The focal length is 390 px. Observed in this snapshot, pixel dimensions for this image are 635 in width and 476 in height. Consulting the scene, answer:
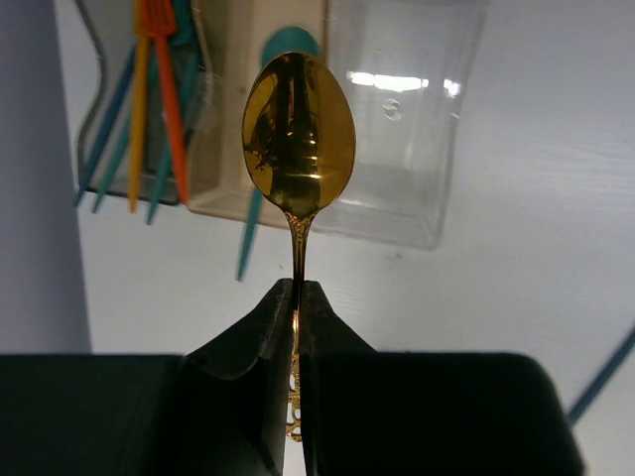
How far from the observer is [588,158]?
0.841ft

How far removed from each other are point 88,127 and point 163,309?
171 millimetres

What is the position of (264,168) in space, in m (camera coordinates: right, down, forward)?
(-0.016, -0.025, 0.128)

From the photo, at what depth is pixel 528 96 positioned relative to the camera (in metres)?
0.26

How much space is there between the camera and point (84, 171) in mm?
264

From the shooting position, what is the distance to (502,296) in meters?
0.29

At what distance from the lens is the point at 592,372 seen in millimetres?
290

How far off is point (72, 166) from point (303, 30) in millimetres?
245

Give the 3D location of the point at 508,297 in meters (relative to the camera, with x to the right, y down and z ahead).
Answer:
(0.146, 0.040, 0.290)

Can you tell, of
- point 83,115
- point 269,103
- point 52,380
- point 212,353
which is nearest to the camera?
point 52,380

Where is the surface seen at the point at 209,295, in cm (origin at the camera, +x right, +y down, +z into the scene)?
(-9.2, 4.5, 34.5)

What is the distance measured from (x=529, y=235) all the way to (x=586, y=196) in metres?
0.04

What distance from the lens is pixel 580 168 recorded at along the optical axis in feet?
0.85

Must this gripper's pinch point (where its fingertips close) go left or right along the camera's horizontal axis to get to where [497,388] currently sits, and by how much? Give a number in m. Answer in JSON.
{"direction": "right", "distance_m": 0.021}

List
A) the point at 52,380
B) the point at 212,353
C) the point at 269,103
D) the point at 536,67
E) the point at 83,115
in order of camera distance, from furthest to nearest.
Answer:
the point at 83,115
the point at 536,67
the point at 269,103
the point at 212,353
the point at 52,380

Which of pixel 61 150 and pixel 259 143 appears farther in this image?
pixel 61 150

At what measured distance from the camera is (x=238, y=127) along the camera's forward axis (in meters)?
0.29

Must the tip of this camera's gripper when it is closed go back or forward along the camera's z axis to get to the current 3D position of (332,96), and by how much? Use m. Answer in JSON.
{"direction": "back", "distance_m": 0.025}

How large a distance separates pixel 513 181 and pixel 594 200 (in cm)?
5.4

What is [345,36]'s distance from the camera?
0.883ft

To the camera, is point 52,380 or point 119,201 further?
point 119,201

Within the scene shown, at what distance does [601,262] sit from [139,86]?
1.125 ft

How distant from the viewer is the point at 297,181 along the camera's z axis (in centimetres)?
12.8

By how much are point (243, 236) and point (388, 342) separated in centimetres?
14.8

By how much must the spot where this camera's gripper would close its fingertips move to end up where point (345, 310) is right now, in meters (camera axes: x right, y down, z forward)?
(0.032, 0.038, 0.171)

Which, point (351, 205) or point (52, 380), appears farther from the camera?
point (351, 205)

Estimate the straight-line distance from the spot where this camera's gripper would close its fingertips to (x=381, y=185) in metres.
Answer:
0.16
